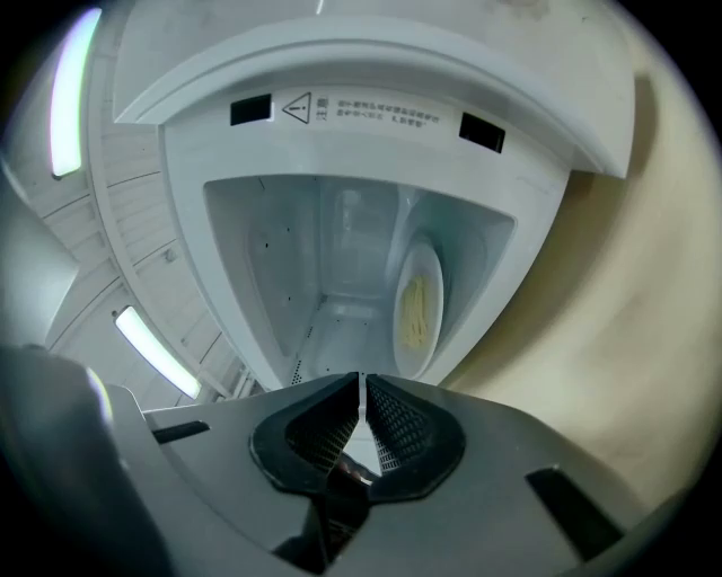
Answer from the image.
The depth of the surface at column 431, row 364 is 5.9 inches.
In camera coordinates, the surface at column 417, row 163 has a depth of 2.5 inches.
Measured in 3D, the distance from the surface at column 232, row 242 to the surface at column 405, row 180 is 4.8 inches.
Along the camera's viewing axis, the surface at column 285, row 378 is 8.7 inches out.
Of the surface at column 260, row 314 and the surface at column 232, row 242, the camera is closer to the surface at column 232, row 242.
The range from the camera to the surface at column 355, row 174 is 2.8 inches.
